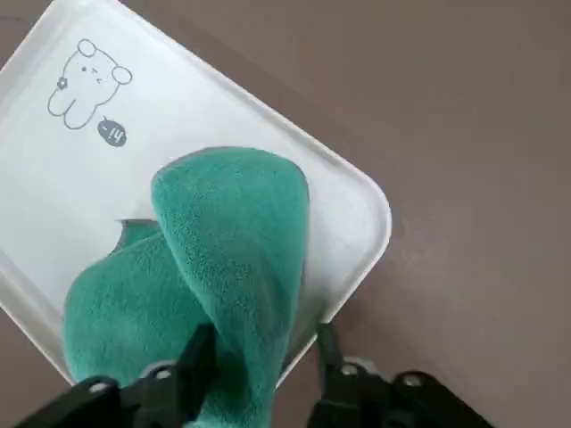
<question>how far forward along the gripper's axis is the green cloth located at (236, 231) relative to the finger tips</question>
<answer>0.6 in</answer>
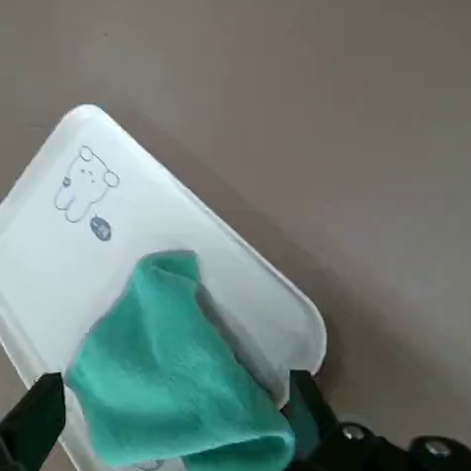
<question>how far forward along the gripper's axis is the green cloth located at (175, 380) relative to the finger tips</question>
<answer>3.0 in</answer>
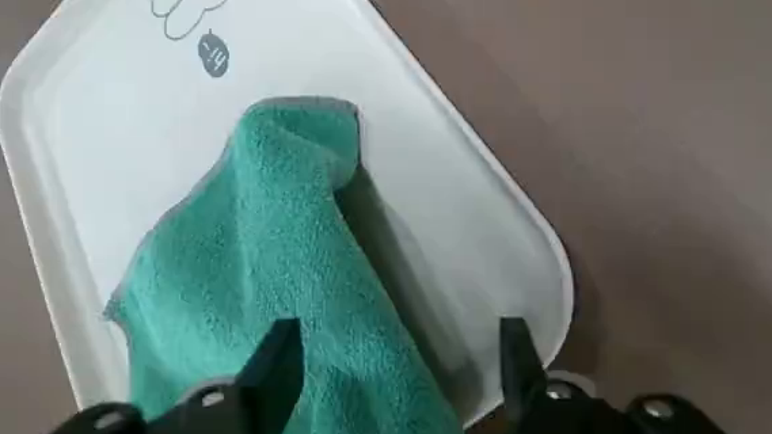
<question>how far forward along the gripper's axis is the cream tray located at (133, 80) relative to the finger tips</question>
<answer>5.3 in</answer>
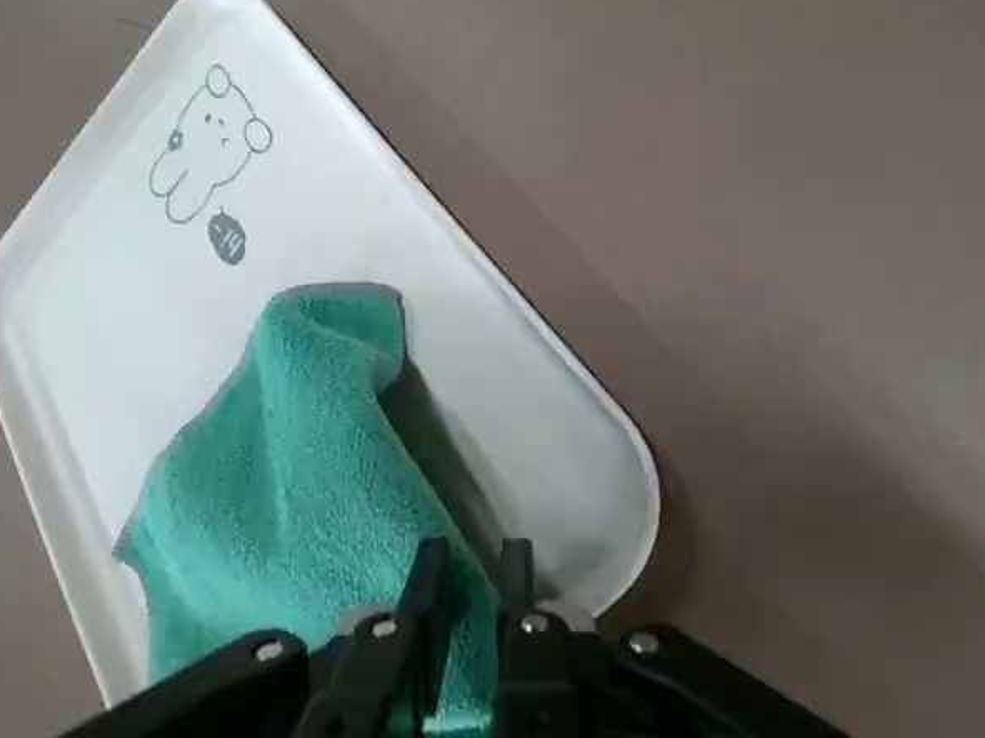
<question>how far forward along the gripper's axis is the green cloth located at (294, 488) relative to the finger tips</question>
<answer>1.1 in</answer>
